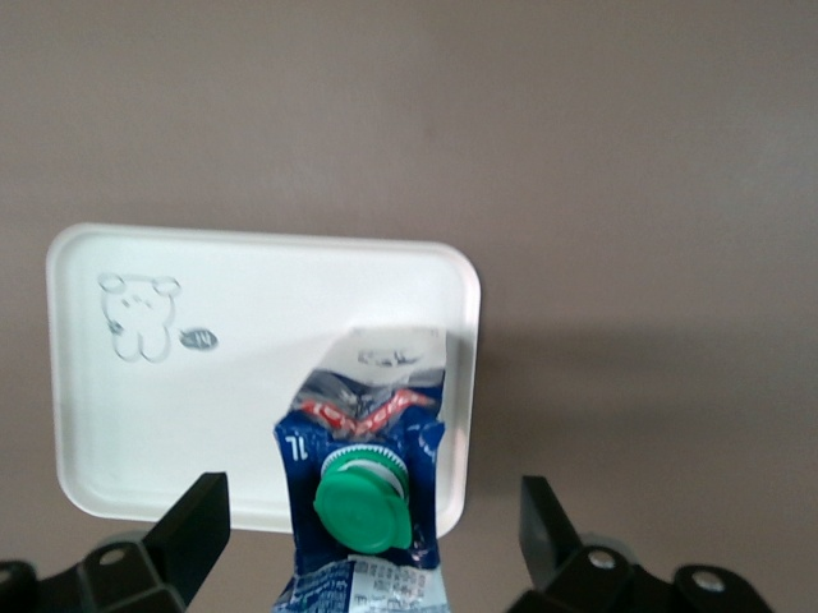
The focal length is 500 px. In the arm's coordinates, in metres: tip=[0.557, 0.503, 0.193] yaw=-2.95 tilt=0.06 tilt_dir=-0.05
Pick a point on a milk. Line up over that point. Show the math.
Milk: at (364, 479)
Spot straight below the gripper: (380, 486)
Offset right in the image ≈ -0.005 m
Offset up in the image ≈ 0.002 m
Image right, in the arm's axes = (cos(yaw), sin(yaw)) = (cos(-2.95), sin(-2.95)) = (-0.982, -0.190)
Image up, in the arm's axes = (-sin(yaw), cos(yaw)) = (0.190, -0.982)
Move = offset right × image right + offset up × image up = -0.005 × (-0.982, -0.190) + 0.002 × (0.190, -0.982) = (0.005, -0.001) m
Goal = tip + move = (0.557, 0.503) + (0.005, -0.001) = (0.562, 0.502) m
Length of the move = √(0.005² + (-0.001)²) = 0.005 m
Already lined up (within 0.02 m)? 0.005 < 0.02, so yes
